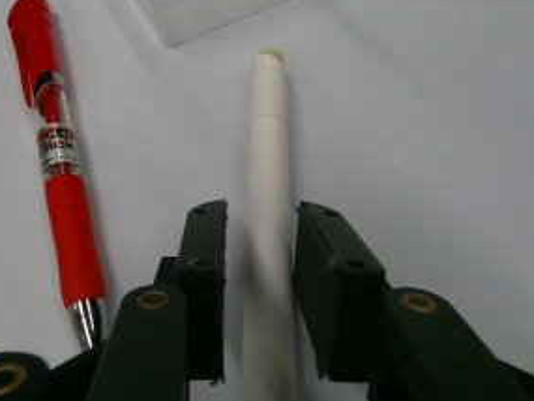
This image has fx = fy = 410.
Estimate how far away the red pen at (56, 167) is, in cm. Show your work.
Physical size ≈ 1.0 cm
Edge pixels: (42, 170), (77, 163)
Apparent size = √((77 − 42)² + (170 − 163)²) = 36 px
Depth = focal length × physical size / apparent size = 410 × 1.0 / 36 = 11.4 cm
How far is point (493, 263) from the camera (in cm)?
11.3
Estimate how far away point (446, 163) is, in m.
0.126
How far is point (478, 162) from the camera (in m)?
0.126
